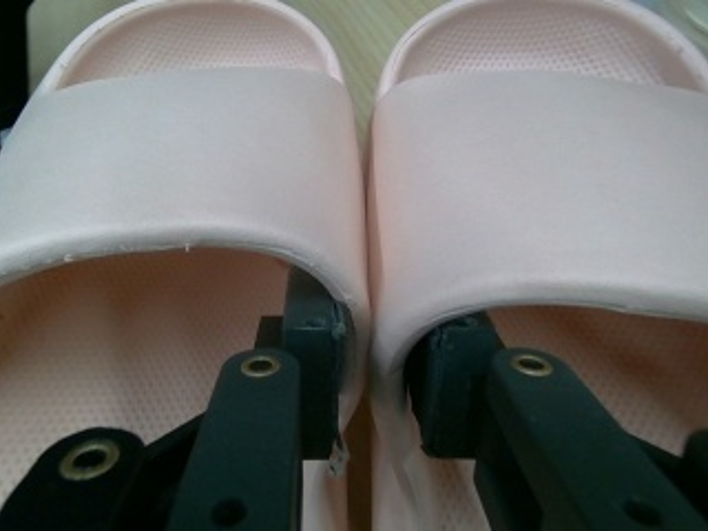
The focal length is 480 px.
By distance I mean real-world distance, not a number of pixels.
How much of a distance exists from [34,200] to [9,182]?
1.2 centimetres

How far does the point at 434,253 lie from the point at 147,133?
0.059 m

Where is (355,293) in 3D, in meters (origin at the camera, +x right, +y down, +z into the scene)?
(0.000, 0.005, 0.083)

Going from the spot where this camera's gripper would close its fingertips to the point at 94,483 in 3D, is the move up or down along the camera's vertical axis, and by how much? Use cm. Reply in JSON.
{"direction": "down", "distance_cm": 1.6}

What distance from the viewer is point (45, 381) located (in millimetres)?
124

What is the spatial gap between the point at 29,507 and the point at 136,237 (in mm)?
42

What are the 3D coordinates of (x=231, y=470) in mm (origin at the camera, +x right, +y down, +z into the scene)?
(-12, 21, 48)

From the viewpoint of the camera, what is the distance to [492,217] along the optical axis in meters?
0.081

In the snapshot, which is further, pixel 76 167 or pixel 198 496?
pixel 76 167

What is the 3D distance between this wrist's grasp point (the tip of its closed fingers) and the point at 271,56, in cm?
10.1

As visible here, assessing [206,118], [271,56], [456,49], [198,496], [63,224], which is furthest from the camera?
[271,56]

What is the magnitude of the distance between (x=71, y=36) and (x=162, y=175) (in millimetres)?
340

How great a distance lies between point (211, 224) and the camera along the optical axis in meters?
0.081

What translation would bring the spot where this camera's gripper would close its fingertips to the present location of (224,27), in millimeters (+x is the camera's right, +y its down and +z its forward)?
(-47, -88, 49)

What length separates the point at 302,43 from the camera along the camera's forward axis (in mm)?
166

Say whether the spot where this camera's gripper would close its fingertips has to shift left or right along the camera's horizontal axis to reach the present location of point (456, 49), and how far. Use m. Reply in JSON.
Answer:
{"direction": "right", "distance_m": 0.027}

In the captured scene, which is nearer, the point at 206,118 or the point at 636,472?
the point at 636,472

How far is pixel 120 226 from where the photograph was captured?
7.5cm

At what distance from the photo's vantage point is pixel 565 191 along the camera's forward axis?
0.083 metres

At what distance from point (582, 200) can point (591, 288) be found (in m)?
0.018

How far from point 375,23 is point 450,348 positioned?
0.252 m

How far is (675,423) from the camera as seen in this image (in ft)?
0.373

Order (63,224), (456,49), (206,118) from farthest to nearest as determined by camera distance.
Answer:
1. (456,49)
2. (206,118)
3. (63,224)

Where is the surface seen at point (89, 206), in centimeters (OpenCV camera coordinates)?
(-4.4, -1.0, 7.7)

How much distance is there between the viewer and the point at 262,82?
0.107m

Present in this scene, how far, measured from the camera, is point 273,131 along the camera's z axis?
3.84 inches

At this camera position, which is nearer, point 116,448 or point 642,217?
point 116,448
